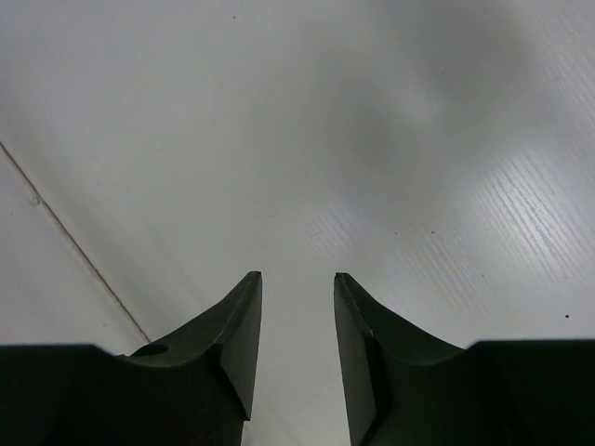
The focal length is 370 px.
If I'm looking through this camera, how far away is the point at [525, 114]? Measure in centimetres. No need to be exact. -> Somewhere near 22 cm.
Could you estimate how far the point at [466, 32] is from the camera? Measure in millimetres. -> It's 221 mm away.
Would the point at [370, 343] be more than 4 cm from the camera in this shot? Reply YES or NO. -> YES
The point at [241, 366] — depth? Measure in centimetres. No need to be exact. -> Roughly 10 cm.
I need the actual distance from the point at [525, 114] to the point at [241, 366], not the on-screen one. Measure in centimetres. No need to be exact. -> The distance is about 23 cm.
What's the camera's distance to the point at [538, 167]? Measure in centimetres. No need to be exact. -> That's 23 cm.
